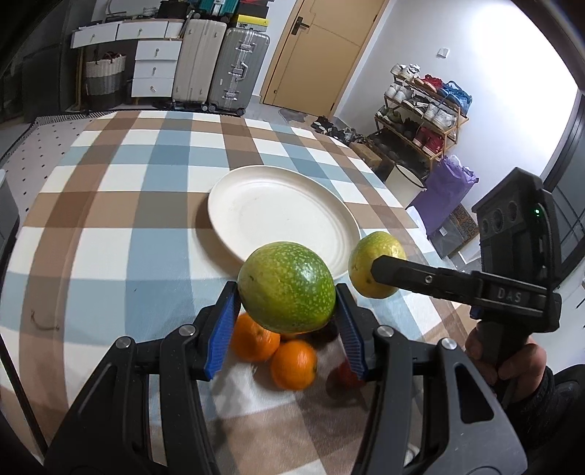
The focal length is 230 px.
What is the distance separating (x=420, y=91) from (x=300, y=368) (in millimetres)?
2409

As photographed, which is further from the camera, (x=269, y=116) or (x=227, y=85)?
(x=269, y=116)

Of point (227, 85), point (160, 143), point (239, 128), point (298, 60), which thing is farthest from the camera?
point (298, 60)

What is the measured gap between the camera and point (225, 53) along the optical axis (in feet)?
5.13

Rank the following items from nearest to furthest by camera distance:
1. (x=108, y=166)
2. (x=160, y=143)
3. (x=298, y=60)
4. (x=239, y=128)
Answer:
(x=108, y=166) < (x=160, y=143) < (x=239, y=128) < (x=298, y=60)

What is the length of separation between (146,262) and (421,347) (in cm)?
28.8

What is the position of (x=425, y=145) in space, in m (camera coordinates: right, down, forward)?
(1.232, -0.739, 1.629)

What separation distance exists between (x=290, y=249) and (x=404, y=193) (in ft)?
5.77

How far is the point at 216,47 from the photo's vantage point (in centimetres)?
149.8

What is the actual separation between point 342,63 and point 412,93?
1.46 metres

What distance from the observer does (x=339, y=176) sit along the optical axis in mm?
593

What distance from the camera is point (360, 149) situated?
2004 mm

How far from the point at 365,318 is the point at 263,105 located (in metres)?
3.20

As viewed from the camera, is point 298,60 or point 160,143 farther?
point 298,60

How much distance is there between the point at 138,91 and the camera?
155.6 centimetres

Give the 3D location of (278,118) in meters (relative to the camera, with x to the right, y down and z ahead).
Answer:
(-0.096, -1.372, 2.552)

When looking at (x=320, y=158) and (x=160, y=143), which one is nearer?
(x=160, y=143)

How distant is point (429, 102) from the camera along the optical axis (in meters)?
1.54

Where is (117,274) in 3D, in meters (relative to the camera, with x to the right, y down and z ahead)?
(-0.205, 0.055, 0.213)

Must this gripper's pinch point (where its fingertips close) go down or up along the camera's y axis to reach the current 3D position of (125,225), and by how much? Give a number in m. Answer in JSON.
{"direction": "up", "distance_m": 0.040}

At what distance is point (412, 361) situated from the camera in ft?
0.21

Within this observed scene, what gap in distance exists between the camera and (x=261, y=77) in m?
2.54

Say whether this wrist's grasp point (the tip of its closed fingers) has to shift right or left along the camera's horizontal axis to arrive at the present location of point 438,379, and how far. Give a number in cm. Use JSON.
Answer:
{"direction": "right", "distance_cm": 5.5}

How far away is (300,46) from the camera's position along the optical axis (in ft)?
7.38

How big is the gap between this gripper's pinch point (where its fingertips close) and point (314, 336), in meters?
0.16

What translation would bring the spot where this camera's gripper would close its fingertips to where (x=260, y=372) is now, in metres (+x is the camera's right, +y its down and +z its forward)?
(-0.028, 0.119, 0.074)

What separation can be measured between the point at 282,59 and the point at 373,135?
158.7 centimetres
